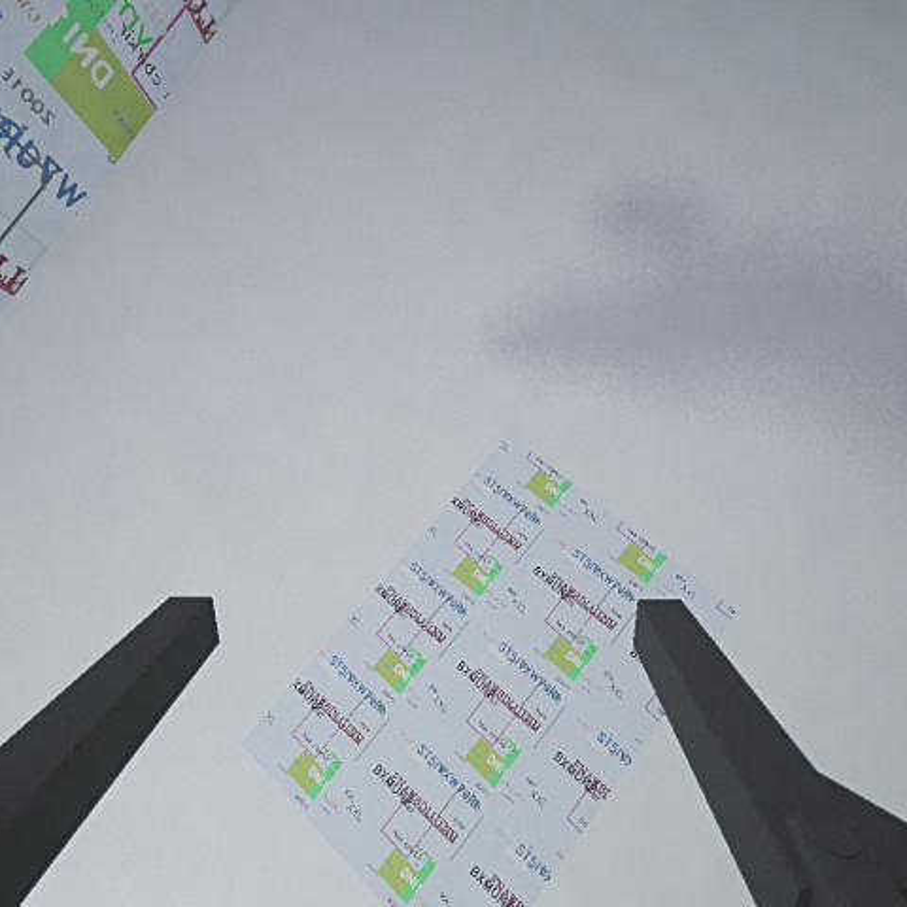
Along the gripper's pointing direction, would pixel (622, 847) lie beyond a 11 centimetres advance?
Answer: yes
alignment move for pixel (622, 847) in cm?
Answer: It needs 10.7 centimetres right and 27.0 centimetres down.
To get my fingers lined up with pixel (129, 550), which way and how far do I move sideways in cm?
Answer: Approximately 26.1 centimetres left.
